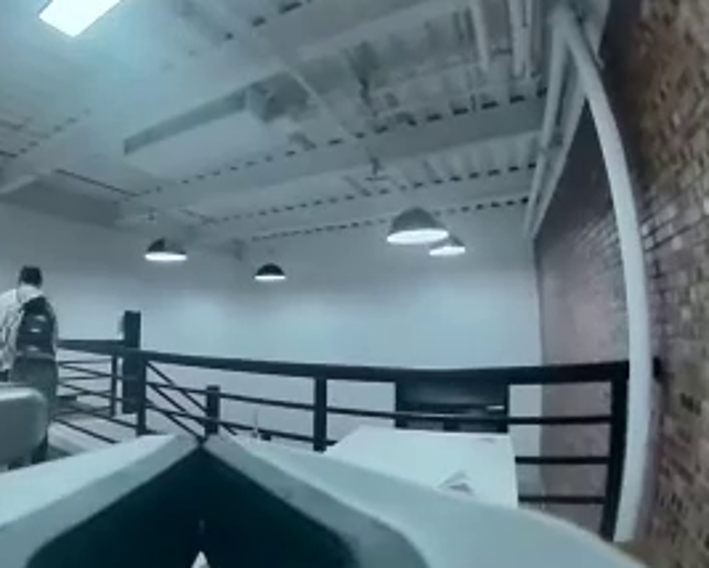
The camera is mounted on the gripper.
camera-to-table at <444, 476> distance ... 1.2 meters
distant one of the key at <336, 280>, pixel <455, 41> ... not in the image
pixel <285, 35> distance from lens ... 2.0 meters
